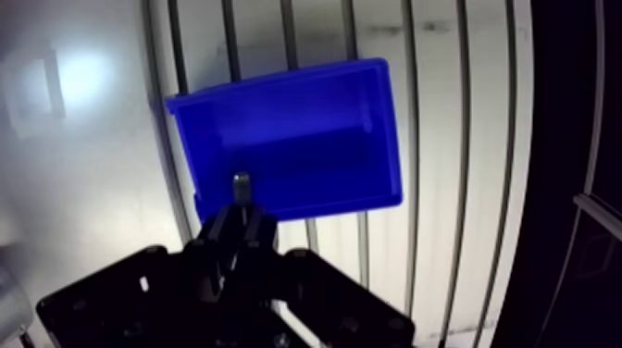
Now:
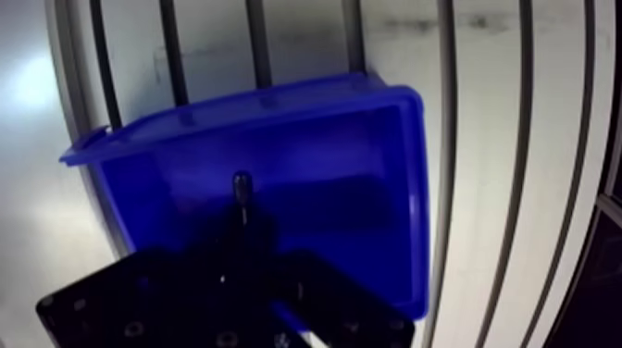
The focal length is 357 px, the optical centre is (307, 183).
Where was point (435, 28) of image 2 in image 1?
[401, 31]
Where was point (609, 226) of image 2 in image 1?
[591, 224]
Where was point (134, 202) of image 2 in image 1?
[200, 145]
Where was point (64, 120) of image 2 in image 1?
[145, 90]
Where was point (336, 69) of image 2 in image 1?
[339, 59]
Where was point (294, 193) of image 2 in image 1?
[311, 140]
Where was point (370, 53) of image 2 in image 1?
[360, 48]
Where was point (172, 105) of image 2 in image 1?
[229, 81]
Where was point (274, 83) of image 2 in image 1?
[299, 67]
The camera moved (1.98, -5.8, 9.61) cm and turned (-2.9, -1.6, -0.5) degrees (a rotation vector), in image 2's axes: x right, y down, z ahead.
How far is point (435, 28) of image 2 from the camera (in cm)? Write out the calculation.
In image 1: (401, 31)
Lens distortion: too large to triangulate
Depth: about 16.3 cm
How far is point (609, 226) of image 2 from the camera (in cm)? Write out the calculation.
In image 1: (591, 224)
Lens distortion: too large to triangulate
Depth: about 123.5 cm
